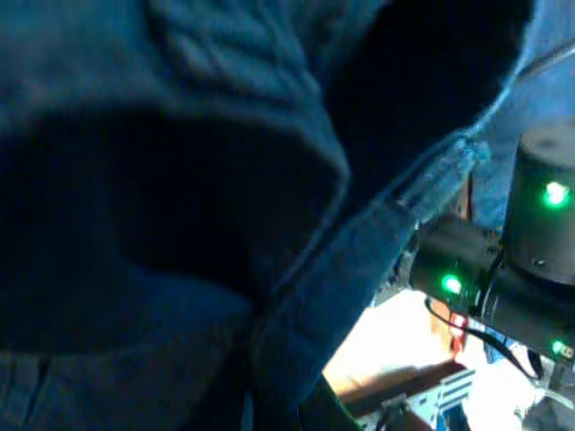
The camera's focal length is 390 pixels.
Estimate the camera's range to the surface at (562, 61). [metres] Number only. 0.490
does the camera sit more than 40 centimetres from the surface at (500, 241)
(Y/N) N
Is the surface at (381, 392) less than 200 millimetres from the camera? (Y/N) N
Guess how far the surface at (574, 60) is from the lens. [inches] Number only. 19.7
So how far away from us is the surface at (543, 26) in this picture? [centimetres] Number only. 45.3
